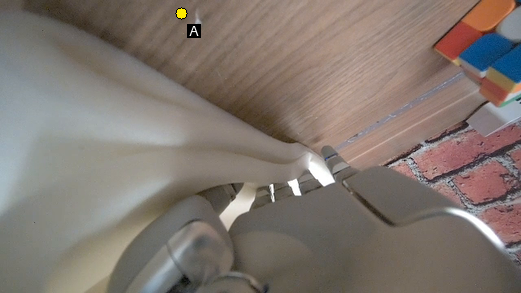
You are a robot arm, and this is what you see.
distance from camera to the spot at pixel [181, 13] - 0.08 metres
